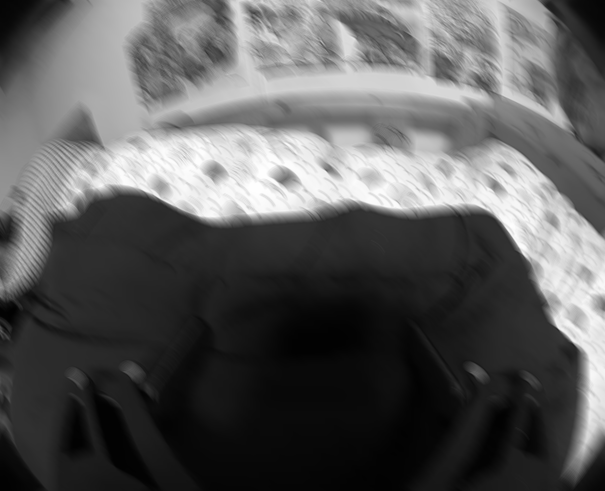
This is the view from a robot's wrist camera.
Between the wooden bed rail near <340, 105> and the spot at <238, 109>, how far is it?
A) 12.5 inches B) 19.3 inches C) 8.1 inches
A) 12.5 inches
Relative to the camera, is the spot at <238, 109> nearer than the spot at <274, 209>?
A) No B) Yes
A) No
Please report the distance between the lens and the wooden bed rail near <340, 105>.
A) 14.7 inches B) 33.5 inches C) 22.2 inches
C) 22.2 inches
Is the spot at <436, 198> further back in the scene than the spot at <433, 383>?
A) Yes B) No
A) Yes
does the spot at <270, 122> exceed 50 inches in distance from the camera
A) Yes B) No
B) No
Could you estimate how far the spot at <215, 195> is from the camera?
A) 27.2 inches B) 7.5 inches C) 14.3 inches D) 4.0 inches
B) 7.5 inches
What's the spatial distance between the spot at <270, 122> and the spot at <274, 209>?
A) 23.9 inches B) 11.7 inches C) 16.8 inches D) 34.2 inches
A) 23.9 inches
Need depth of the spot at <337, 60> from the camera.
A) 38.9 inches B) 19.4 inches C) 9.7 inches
B) 19.4 inches
